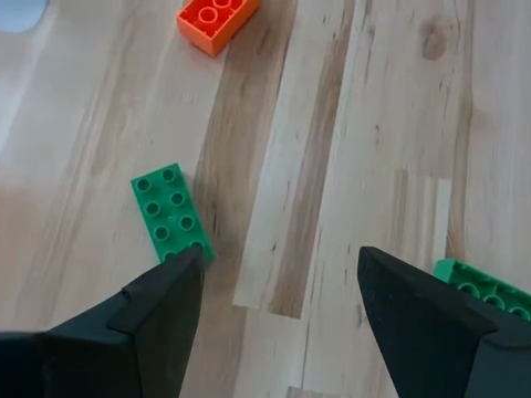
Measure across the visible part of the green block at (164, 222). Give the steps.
Physical span ≈ 3.1 cm
Opposite edges: (147, 229), (196, 210)
Span in the image = sqrt((196 - 147)^2 + (229 - 210)^2) = 53 px
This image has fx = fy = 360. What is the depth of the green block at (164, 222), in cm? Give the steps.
Depth = focal length * physical span / span in the image = 360 * 3.1 / 53 = 21.1 cm
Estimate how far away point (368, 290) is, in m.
0.10
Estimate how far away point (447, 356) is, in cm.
6.8
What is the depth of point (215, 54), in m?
0.26
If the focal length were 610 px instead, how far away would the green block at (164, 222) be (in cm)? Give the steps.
Depth = focal length * physical span / span in the image = 610 * 3.1 / 53 = 35.7 cm
